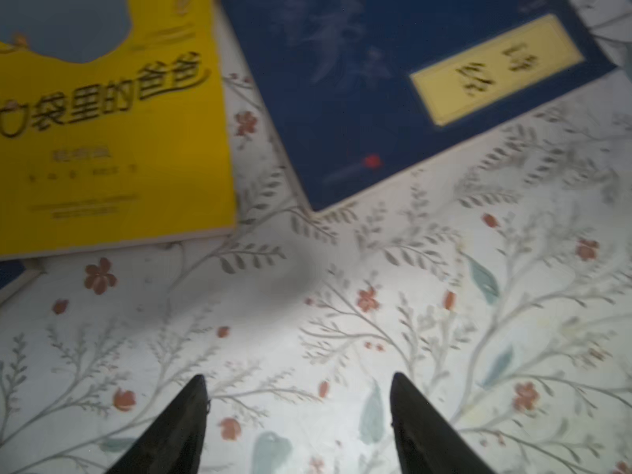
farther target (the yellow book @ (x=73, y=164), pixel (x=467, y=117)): pixel (x=467, y=117)
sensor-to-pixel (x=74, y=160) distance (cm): 11
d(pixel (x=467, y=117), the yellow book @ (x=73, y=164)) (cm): 20
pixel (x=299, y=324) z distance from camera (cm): 14
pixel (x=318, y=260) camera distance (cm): 15
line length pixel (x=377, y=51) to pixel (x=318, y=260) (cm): 11
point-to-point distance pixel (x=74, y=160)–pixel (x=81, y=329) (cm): 8
